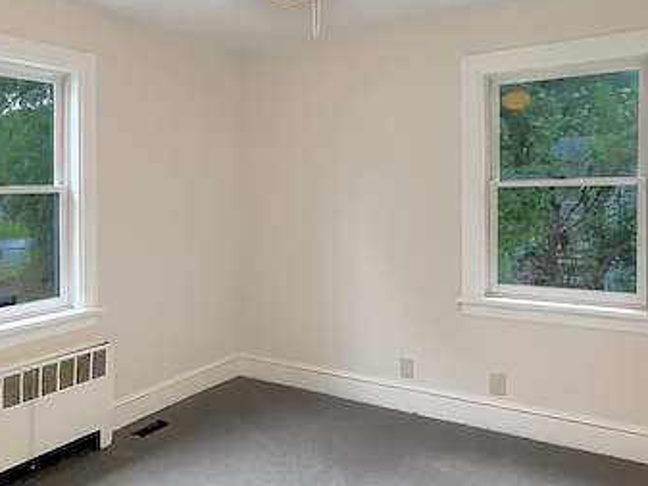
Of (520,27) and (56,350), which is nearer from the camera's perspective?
(56,350)

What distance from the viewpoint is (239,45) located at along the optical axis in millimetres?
4665

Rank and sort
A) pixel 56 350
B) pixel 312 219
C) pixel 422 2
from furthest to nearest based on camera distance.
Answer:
pixel 312 219
pixel 422 2
pixel 56 350

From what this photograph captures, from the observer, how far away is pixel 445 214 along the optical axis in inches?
165

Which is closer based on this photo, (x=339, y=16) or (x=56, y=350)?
(x=56, y=350)

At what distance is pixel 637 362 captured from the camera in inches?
145

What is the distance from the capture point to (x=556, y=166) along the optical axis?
4.01 m

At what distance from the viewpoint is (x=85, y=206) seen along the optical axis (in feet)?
11.7

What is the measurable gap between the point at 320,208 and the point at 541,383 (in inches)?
69.3

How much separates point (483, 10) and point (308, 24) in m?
0.98

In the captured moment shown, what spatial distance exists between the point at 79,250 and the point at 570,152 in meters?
2.72

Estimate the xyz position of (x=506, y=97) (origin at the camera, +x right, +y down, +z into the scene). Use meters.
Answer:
(1.01, -0.81, 4.15)

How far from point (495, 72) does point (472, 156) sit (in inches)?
18.2

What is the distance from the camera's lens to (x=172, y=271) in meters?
4.29

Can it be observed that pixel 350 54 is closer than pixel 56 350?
No

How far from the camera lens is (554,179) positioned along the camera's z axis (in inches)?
157

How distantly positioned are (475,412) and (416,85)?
1980 mm

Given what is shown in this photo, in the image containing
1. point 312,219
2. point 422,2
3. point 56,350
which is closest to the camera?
point 56,350

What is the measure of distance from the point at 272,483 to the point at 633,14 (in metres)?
2.88

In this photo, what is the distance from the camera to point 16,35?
3.16 metres

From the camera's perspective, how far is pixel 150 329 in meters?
4.12

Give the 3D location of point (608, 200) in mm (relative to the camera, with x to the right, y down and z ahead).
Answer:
(1474, -203, 3868)

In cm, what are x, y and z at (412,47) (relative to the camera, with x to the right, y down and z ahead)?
(50, -115, 428)
